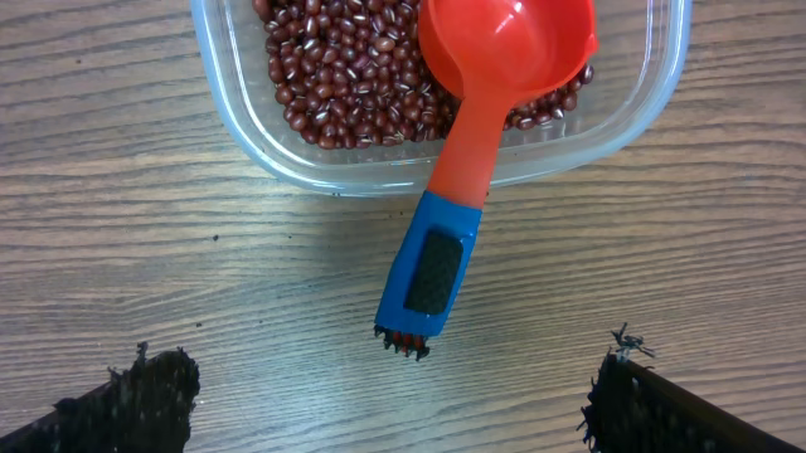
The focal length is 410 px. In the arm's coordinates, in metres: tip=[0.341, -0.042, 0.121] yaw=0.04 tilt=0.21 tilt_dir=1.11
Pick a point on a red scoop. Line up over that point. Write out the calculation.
Red scoop: at (505, 50)
Spot straight below the gripper: (387, 305)
Offset right in the picture ≈ 0.043 m
Offset up in the picture ≈ 0.082 m
Picture right, in the arm's axes = (cos(yaw), sin(yaw)) = (cos(0.04), sin(0.04)) = (0.999, 0.040)
Picture up, in the arm's axes = (-sin(yaw), cos(yaw)) = (-0.040, 0.999)
Move = offset right × picture right + offset up × picture up = 0.043 × (0.999, 0.040) + 0.082 × (-0.040, 0.999) = (0.040, 0.084) m
Target = tip + move = (0.341, -0.042) + (0.040, 0.084) = (0.381, 0.042) m
Distance to move = √(0.040² + 0.084²) = 0.093 m
Already lined up (within 0.02 m)? 0.093 ≥ 0.02, so no
